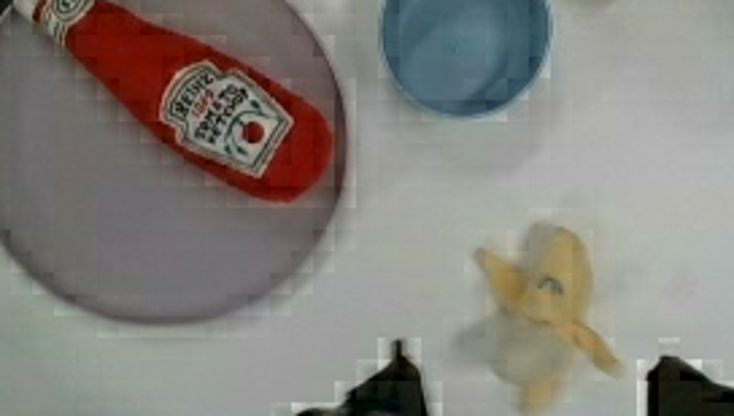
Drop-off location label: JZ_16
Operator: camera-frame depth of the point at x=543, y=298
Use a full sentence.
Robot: Looking through the camera, the point at x=543, y=298 is about 555 millimetres away.
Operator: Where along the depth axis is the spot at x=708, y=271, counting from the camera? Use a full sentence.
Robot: The spot at x=708, y=271 appears at a camera distance of 559 millimetres.
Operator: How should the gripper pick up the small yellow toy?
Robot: Gently, around its middle.
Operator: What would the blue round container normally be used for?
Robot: It is normally used for holding food or other small items.
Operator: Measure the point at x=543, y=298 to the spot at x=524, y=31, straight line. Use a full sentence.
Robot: The distance from the point at x=543, y=298 to the spot at x=524, y=31 is 178 millimetres.
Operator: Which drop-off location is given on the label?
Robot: JZ_16
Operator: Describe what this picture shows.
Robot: A red Heinz ketchup bottle-shaped object lies on a grey round plate, with a blue bowl and a small yellow and grey toy nearby on a white surface, and dark gripper tips at the bottom edge.
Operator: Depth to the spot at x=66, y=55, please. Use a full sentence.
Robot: The range from the camera to the spot at x=66, y=55 is 570 millimetres.
